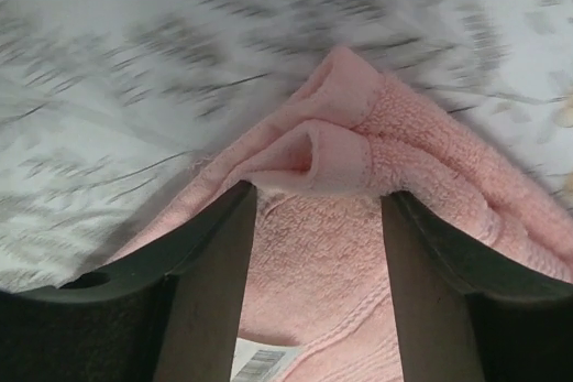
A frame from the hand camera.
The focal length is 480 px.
closer to fingertips, the pink towel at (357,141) vs the white tag: pink towel
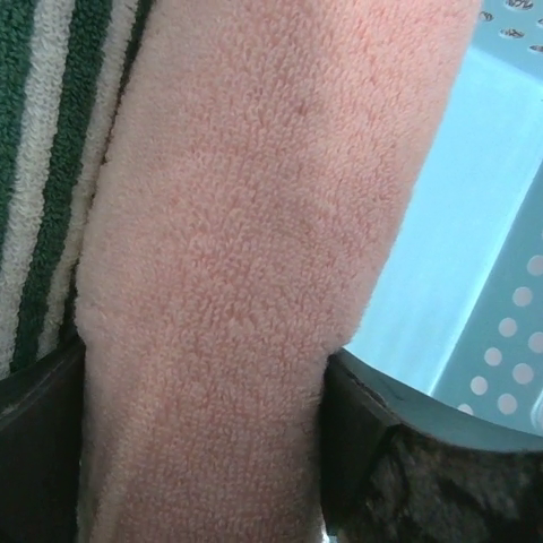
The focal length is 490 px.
closer to fingertips, the pink towel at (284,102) vs the pale blue perforated basket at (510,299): pink towel
